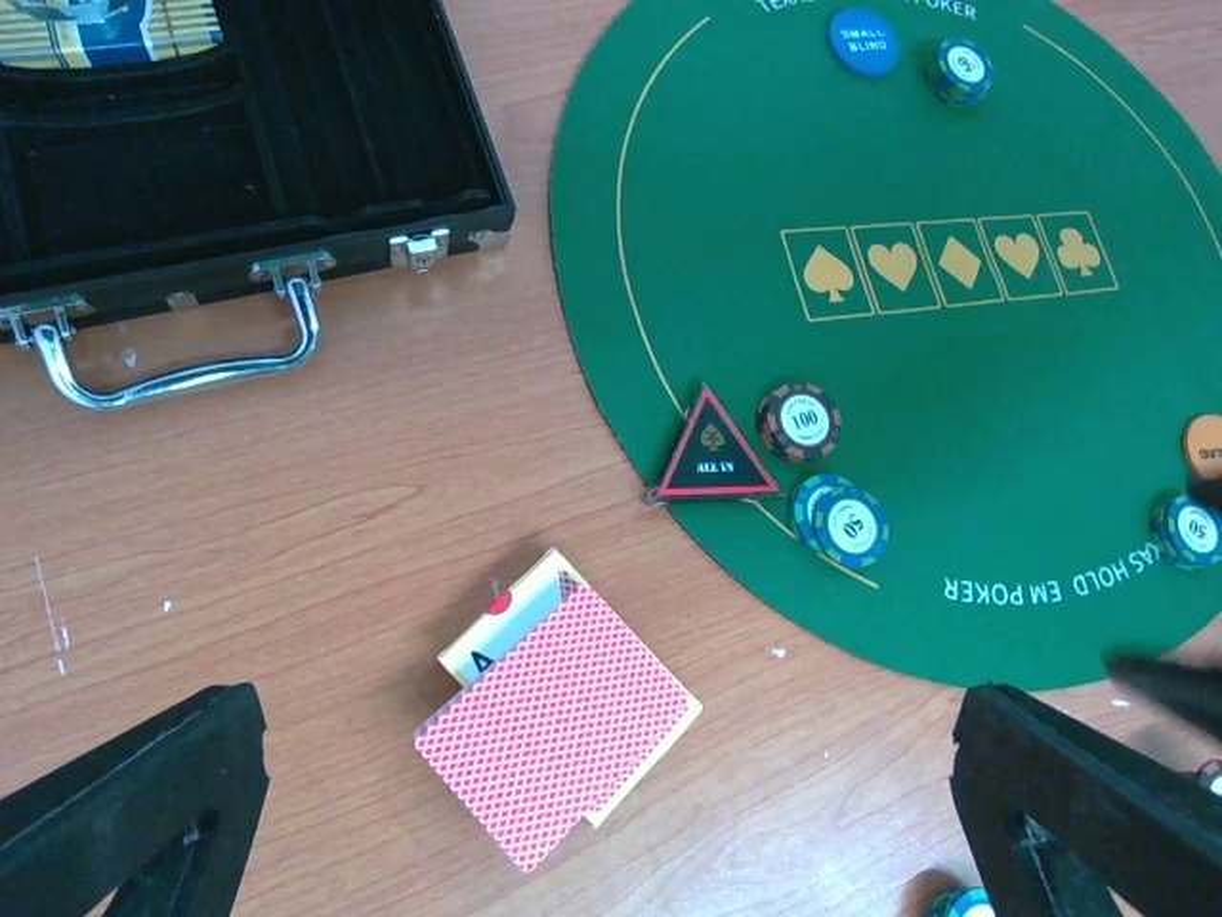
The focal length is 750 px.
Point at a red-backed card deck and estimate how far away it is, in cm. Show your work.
Position in the image: (554, 736)
Endpoints: (470, 809), (645, 647)
Span in the image = sqrt((645 - 470)^2 + (809 - 647)^2) = 238 px
Real span: about 8.9 cm
Distance from the camera = focal length * real span / span in the image = 750 * 8.9 / 238 = 28.0 cm
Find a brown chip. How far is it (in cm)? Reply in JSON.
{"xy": [799, 421], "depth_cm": 37.0}
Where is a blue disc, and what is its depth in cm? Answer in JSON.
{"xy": [863, 39], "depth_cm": 46.1}
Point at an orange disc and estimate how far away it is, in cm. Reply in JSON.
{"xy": [1205, 446], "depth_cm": 43.9}
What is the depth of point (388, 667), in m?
0.31
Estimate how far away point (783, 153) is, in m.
0.43
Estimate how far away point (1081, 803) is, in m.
0.07
